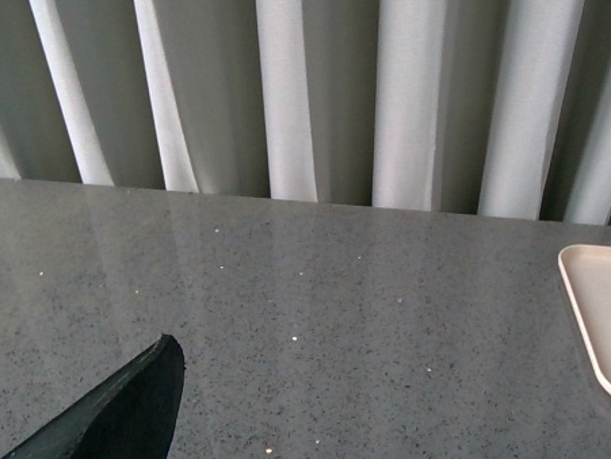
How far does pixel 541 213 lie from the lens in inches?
26.33

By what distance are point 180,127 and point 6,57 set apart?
0.246m

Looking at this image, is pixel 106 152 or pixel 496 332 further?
pixel 106 152

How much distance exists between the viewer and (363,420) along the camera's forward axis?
1.264 feet

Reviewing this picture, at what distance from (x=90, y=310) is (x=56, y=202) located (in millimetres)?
246

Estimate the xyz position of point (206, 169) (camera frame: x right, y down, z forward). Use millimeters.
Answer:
(-122, -74, 690)

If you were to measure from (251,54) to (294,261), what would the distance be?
0.249m

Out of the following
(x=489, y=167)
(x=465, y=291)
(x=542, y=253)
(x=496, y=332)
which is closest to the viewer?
(x=496, y=332)

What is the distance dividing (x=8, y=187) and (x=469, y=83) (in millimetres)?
597

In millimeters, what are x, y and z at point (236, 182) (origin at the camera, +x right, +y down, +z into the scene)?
(-90, -62, 727)

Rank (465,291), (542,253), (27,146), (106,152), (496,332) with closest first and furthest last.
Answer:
(496,332) → (465,291) → (542,253) → (106,152) → (27,146)

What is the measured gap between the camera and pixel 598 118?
0.563m

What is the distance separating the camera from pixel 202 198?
699mm

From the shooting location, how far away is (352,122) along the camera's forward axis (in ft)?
2.145

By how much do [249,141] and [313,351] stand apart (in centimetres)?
33.6

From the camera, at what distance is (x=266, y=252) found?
585mm

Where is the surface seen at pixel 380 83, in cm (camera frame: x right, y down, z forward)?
(8.2, -16.0, 59.3)

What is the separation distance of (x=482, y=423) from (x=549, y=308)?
16.3 centimetres

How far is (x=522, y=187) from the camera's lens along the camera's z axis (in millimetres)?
618

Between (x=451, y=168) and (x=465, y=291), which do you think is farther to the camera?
(x=451, y=168)

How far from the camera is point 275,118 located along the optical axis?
2.062 feet

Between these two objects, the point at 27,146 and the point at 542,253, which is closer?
the point at 542,253

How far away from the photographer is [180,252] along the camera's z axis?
0.589m
